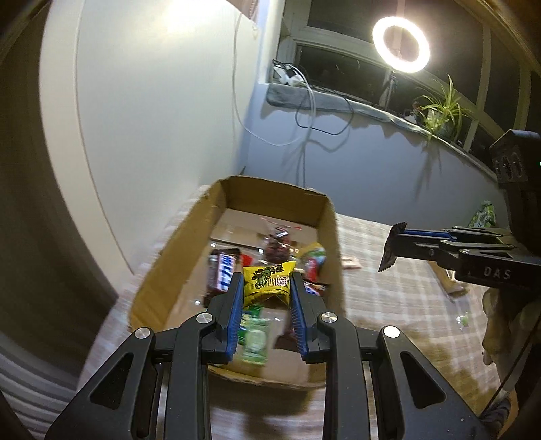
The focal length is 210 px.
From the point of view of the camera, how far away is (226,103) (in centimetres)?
42.0

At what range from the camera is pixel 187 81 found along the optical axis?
244 mm

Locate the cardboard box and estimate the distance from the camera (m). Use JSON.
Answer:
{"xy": [333, 230], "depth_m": 0.250}

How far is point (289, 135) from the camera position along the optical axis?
2.221 ft

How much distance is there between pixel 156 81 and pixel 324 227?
0.299 m

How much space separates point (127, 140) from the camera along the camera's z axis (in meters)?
0.177

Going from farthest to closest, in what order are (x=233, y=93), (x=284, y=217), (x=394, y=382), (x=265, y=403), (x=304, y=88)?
1. (x=304, y=88)
2. (x=233, y=93)
3. (x=284, y=217)
4. (x=265, y=403)
5. (x=394, y=382)

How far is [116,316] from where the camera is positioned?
0.576 ft

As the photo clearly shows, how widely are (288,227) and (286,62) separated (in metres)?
1.259

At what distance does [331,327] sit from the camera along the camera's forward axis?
0.234ft

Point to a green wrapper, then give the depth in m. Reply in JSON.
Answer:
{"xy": [255, 340], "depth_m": 0.176}

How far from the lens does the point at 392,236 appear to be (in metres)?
0.151

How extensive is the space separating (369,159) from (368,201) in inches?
6.95

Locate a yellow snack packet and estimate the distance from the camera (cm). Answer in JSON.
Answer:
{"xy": [267, 283], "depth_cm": 11.0}

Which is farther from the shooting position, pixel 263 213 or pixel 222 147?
pixel 222 147

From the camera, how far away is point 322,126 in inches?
25.00

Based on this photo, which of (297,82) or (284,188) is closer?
(284,188)

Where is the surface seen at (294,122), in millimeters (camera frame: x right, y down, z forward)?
(94, -351, 646)

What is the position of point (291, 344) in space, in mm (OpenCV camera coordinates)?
(24, 118, 183)

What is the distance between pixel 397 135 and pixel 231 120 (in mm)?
563
